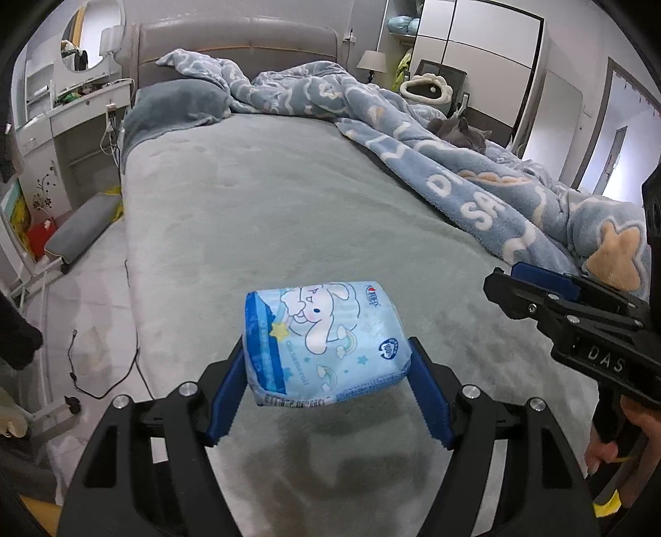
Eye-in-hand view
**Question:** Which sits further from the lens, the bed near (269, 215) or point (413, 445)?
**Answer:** bed near (269, 215)

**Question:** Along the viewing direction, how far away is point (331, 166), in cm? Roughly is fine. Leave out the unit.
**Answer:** 44

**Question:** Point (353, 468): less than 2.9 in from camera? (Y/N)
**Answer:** N.

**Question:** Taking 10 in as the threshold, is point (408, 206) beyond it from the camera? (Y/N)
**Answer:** Y.

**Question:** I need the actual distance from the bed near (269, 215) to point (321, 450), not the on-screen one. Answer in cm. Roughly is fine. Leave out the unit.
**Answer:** 26

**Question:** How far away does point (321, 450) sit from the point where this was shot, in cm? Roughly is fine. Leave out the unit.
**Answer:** 13

